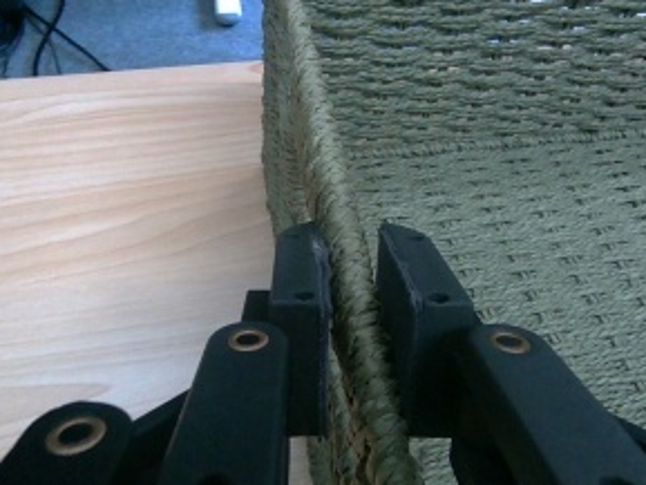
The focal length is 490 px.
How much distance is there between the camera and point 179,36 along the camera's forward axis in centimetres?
131.8

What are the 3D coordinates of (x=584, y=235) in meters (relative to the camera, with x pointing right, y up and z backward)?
(0.126, 0.003, -0.238)

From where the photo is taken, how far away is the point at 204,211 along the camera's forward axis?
23.7 cm

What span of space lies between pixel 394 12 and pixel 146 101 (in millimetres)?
152

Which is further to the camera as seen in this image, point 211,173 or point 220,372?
point 211,173

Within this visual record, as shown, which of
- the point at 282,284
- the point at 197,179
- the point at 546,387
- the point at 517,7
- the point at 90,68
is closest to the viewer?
the point at 546,387

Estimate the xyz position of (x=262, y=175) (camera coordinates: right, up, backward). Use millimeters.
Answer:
(-32, 35, -252)

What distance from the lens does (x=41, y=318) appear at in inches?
7.80

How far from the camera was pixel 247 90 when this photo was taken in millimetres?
291

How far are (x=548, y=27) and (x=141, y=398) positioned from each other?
0.238m

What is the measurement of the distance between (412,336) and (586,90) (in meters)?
0.234

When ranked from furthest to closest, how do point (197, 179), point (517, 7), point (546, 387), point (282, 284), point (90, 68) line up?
point (90, 68) → point (197, 179) → point (517, 7) → point (282, 284) → point (546, 387)

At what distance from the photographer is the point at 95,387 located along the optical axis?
0.184 metres

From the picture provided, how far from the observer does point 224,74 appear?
11.74 inches

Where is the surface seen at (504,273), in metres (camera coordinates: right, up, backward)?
(0.081, -0.014, -0.221)

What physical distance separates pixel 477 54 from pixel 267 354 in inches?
8.06

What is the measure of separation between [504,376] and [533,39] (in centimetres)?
21.0

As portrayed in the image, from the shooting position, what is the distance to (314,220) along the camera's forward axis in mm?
121

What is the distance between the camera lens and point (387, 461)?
2.92 inches

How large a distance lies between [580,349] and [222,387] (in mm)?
183

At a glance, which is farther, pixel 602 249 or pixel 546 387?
pixel 602 249

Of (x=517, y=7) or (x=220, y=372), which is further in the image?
(x=517, y=7)

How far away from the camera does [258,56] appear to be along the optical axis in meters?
1.293
